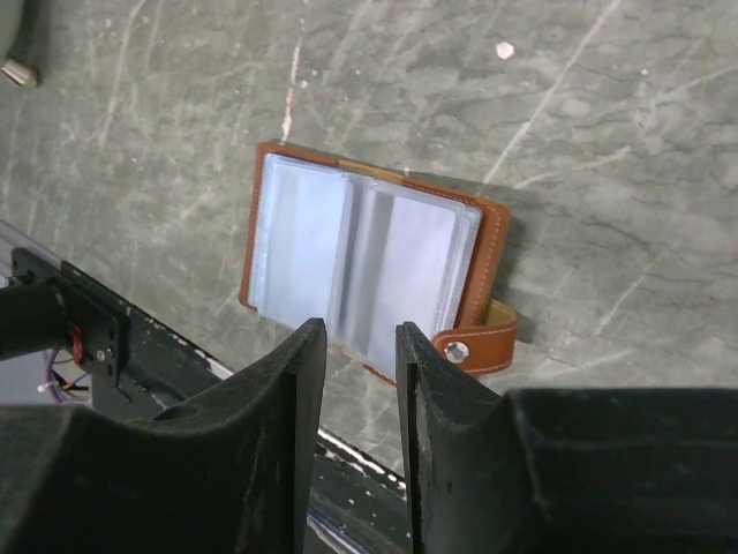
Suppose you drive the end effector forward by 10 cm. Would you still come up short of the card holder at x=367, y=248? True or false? false
